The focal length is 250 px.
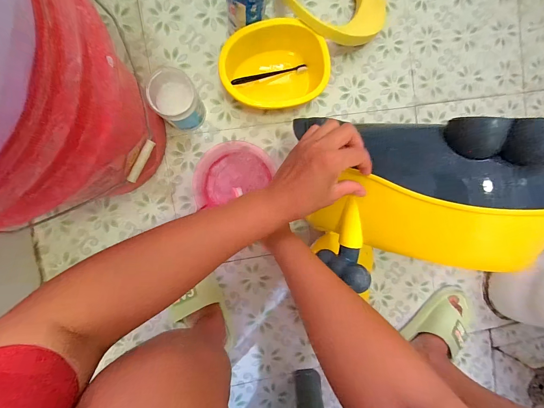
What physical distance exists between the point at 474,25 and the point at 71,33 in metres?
0.860

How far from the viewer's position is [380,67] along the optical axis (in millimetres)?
613

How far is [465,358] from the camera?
0.687 meters

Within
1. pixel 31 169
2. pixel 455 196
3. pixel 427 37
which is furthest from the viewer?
pixel 427 37

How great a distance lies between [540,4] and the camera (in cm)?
66.8

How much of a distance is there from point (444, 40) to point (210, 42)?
572 millimetres

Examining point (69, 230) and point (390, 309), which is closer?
point (69, 230)

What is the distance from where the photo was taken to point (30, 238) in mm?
524

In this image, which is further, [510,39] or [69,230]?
[510,39]

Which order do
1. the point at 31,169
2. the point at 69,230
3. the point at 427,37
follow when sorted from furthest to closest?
the point at 427,37 → the point at 69,230 → the point at 31,169

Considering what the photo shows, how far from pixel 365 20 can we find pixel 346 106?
0.176 m

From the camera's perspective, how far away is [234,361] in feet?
1.983

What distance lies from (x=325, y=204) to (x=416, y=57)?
0.577 metres

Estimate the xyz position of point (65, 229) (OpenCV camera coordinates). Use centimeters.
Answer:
(-43.8, 5.5, 54.1)

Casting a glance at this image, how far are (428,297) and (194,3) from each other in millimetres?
894

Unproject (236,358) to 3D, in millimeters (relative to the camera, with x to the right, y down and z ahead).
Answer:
(-85, 369, 607)

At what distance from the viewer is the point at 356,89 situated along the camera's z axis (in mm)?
609

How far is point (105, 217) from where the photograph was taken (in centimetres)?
55.2

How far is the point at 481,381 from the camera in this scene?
0.690 metres

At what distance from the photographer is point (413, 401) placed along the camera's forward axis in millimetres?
189

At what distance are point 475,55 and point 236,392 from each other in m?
1.030

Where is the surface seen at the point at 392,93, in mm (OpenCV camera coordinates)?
(292, -268, 618)

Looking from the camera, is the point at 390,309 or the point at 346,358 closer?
the point at 346,358
